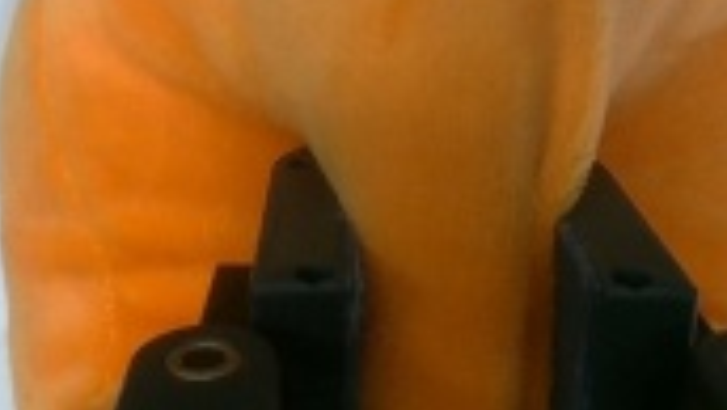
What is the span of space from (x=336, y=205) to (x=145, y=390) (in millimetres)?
31

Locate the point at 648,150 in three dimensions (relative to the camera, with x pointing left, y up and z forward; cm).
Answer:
(-3.7, 0.7, 12.1)

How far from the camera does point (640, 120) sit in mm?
118

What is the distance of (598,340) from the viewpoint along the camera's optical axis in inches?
3.02

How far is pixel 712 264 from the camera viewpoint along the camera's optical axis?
13.1 cm

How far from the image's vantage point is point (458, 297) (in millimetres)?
88

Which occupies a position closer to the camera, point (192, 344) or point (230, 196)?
point (192, 344)

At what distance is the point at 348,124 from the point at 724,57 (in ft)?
0.19

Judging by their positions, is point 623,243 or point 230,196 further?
point 230,196

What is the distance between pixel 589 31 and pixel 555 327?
2.9 cm

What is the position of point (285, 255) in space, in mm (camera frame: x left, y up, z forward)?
(7, -4, 81)

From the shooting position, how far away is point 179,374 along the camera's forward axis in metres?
0.07

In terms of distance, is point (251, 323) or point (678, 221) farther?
point (678, 221)

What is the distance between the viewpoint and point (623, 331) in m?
0.08

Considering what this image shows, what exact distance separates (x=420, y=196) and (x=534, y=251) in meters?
0.01

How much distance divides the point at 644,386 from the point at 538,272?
1.6cm

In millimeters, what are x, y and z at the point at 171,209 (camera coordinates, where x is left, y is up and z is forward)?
(23, 0, 110)

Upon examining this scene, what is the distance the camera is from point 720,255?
5.16 inches

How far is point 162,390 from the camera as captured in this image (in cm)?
6.8

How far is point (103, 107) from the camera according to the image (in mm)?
108

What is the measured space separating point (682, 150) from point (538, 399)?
4.9 cm
